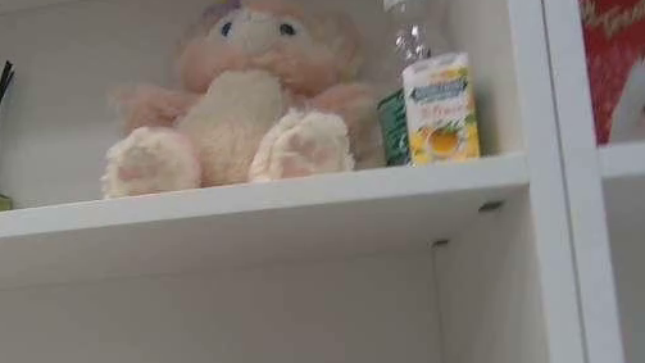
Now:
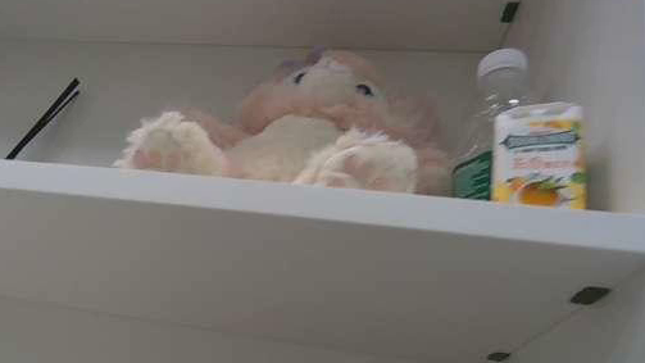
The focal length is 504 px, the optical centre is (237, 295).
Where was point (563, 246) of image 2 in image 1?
[461, 190]
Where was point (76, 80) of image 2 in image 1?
[8, 63]
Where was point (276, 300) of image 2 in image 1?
[257, 248]
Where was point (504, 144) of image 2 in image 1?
[412, 97]
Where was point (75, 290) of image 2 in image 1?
[85, 272]
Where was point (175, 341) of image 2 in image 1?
[178, 289]
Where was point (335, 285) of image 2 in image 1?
[302, 233]
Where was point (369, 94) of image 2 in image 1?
[293, 33]
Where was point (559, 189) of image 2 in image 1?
[457, 131]
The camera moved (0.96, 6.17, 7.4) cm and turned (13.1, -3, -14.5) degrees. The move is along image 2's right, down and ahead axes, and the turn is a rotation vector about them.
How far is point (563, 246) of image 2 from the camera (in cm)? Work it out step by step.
Same point in image 1: (461, 190)
Lens distortion: small
With the camera's turn undone = (461, 190) rotated by (-13.1, 3, 14.5) degrees = (496, 368)
Parallax in y = 368 - 246 = 122 px
Pixels from centre = 368 - 295 = 73 px
Depth = (focal length × move down - pixels from centre × move ahead) / parallax = (504 × 6.17 - 73 × 7.4) / 122 = (3109.68 - 540.2) / 122 = 2569.48 / 122 = 21.1 cm
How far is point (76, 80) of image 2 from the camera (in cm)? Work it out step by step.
Same point in image 1: (8, 63)
Lens distortion: small
With the camera's turn undone = (8, 63) rotated by (-13.1, 3, 14.5) degrees = (101, 153)
Parallax in y = 153 - 80 = 73 px
Pixels from centre = 153 - 295 = -142 px
Depth = (focal length × move down - pixels from centre × move ahead) / parallax = (504 × 6.17 - (-142) × 7.4) / 73 = (3109.68 - (-1050.8)) / 73 = 4160.48 / 73 = 57.0 cm
